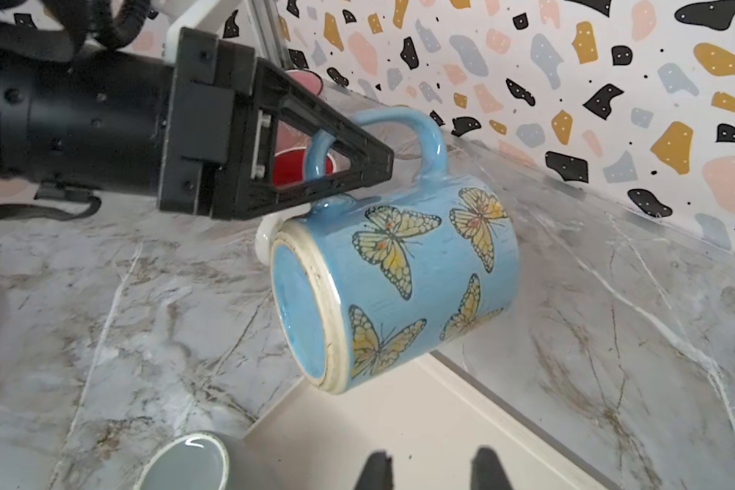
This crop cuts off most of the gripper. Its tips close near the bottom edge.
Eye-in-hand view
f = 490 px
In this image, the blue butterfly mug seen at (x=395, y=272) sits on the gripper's left.
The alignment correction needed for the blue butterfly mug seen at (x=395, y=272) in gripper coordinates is 1.8 centimetres to the left and 4.0 centimetres down.
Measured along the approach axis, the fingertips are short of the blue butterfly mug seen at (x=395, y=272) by 12.1 centimetres.
